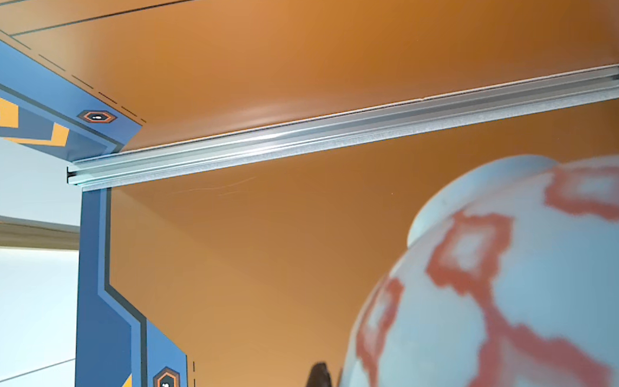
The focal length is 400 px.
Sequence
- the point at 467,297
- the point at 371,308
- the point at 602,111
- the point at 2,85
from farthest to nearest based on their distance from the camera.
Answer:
the point at 602,111
the point at 2,85
the point at 371,308
the point at 467,297

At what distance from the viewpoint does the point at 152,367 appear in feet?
2.252

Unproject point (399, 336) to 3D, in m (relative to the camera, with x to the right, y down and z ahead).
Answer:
(0.016, 0.023, 0.069)

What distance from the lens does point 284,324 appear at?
0.660 meters

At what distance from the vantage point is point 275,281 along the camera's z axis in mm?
673

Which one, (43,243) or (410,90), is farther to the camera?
(43,243)

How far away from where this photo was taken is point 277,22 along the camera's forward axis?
0.410m

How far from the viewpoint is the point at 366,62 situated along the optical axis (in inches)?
19.80

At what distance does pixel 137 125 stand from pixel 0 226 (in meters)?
1.643

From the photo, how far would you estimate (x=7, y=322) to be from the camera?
1888 mm

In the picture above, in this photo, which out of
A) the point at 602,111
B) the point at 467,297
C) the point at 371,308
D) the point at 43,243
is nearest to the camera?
the point at 467,297

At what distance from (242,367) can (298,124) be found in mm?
373

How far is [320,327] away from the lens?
0.650 meters

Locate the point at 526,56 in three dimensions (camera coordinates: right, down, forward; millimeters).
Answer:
(315, -185, 532)

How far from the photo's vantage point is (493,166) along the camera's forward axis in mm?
93

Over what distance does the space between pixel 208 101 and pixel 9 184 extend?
1789mm

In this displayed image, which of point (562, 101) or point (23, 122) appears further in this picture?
point (562, 101)

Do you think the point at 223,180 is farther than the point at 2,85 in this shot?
Yes

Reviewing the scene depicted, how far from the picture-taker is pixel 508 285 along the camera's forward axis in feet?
0.188

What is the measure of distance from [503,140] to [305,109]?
0.338m

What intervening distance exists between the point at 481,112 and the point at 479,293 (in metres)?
0.657

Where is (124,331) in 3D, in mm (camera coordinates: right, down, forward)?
(-295, 206, 703)

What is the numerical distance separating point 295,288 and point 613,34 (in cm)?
58.9
